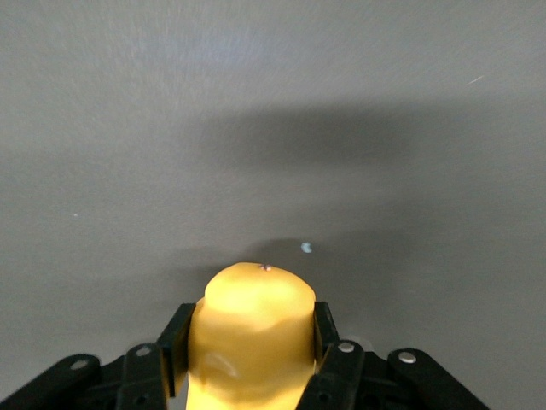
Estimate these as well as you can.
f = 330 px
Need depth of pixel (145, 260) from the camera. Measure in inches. ~7.4 inches
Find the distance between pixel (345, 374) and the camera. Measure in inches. ~3.9 inches
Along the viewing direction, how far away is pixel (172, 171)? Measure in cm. ~17.1 centimetres
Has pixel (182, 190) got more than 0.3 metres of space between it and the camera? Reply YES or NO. NO
